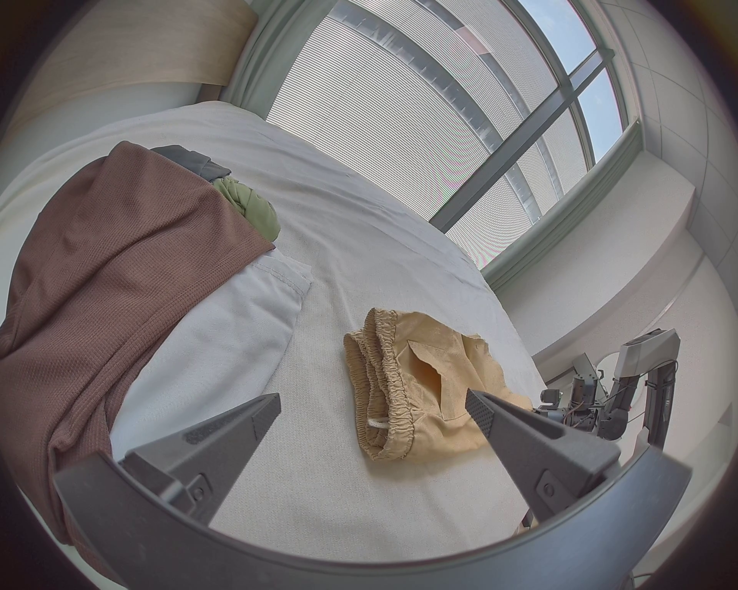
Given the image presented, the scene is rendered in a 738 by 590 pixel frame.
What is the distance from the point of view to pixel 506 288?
184.5cm

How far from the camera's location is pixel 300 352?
204mm

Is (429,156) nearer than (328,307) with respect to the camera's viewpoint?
No

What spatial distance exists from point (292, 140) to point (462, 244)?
1437 mm

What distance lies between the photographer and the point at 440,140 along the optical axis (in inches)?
40.42

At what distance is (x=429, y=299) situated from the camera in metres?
0.482

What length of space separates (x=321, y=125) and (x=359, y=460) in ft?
4.368

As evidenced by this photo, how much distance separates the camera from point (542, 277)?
5.168 ft

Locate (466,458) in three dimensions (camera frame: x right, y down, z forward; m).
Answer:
(0.152, 0.252, 0.235)

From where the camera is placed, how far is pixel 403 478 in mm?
170

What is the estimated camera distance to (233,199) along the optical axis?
209 millimetres

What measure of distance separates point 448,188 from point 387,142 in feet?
1.866

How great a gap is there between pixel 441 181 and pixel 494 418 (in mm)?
1541

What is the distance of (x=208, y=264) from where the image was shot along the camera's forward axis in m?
0.150

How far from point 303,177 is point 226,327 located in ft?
1.609

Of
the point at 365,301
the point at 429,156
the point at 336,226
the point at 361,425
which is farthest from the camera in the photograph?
the point at 429,156

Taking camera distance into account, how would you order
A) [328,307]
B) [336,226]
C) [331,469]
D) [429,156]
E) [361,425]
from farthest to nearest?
[429,156] > [336,226] > [328,307] > [361,425] > [331,469]

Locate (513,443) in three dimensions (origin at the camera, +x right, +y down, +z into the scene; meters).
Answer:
(0.053, 0.053, 0.052)

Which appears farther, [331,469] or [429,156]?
[429,156]

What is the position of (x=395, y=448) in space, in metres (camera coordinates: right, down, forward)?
(0.024, 0.138, 0.152)

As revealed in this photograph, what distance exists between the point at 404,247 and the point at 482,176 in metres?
1.160

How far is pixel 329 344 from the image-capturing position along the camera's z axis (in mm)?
234
